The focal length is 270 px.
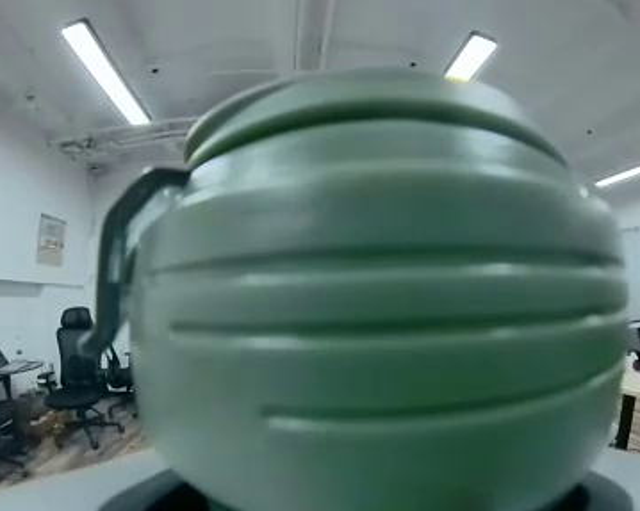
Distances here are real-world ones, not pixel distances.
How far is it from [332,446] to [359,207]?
0.087 meters

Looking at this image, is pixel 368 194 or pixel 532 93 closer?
pixel 368 194

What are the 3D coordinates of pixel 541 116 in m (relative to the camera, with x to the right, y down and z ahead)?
(2.957, -2.151, 2.896)

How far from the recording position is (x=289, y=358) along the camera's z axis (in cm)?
9.1

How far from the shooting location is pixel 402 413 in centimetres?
7.9

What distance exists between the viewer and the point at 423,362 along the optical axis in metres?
0.081

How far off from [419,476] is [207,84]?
3663 mm

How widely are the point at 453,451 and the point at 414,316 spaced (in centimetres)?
5.4

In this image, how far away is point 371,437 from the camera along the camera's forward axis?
0.256ft

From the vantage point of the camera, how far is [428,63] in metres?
2.542

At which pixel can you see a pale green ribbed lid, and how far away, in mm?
(385,303), 88 mm

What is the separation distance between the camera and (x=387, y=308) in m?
0.087

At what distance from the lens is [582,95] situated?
2274 millimetres

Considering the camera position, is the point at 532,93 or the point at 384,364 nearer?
the point at 384,364

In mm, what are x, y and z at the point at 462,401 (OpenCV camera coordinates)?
(50, 51, 77)

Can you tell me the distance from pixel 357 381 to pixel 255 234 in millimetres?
66

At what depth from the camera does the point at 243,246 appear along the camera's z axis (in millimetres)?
106
